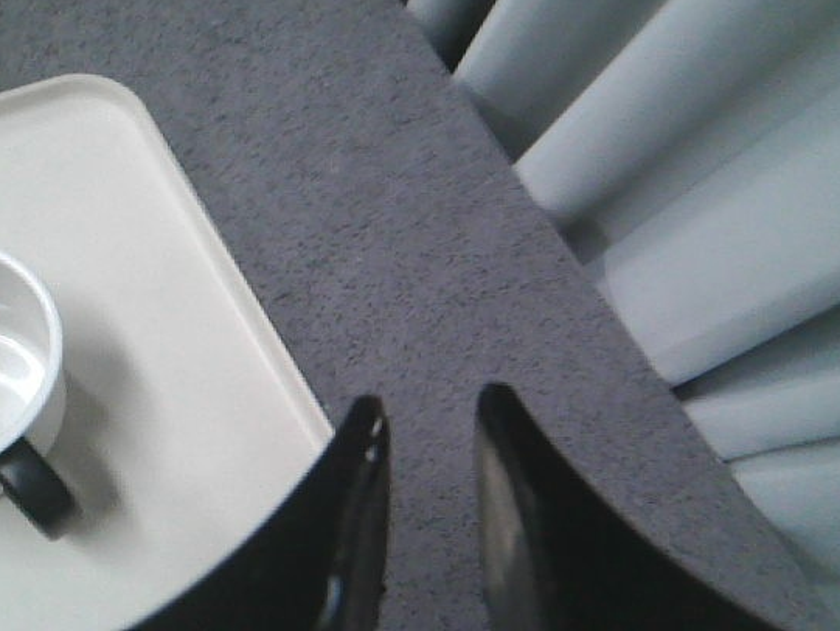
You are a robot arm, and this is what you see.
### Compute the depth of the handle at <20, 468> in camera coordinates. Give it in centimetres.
It's 28.2cm away.

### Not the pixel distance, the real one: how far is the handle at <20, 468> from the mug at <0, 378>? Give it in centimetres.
That's roughly 9.0cm.

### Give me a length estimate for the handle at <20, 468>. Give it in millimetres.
I'd say 38mm.

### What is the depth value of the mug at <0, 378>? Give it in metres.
I'd say 0.356m.

